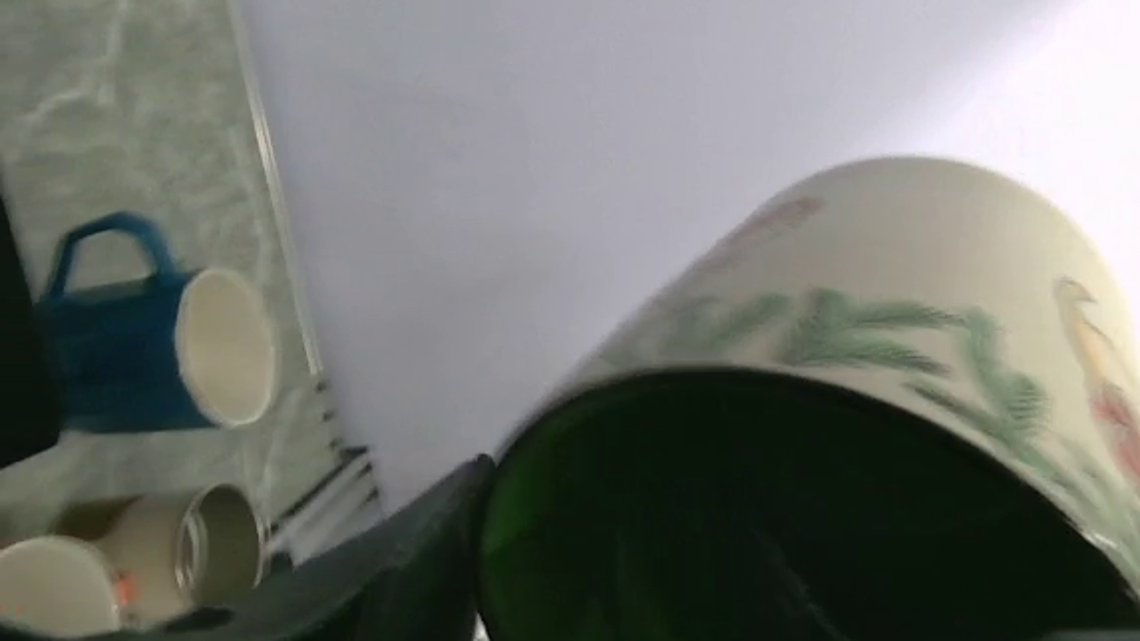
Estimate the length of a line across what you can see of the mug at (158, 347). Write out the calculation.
Real size: about 10.1 cm
Opposite edges: (152, 224), (163, 429)
Size in the image = sqrt((163 - 152)^2 + (429 - 224)^2) = 205 px
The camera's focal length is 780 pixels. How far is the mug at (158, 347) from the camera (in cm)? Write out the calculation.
Depth = focal length * real size / size in the image = 780 * 10.1 / 205 = 38.4 cm
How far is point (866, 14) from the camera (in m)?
0.670
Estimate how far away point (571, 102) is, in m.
0.705
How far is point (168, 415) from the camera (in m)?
0.386
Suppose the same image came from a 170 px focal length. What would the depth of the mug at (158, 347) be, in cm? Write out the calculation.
Depth = focal length * real size / size in the image = 170 * 10.1 / 205 = 8.4 cm
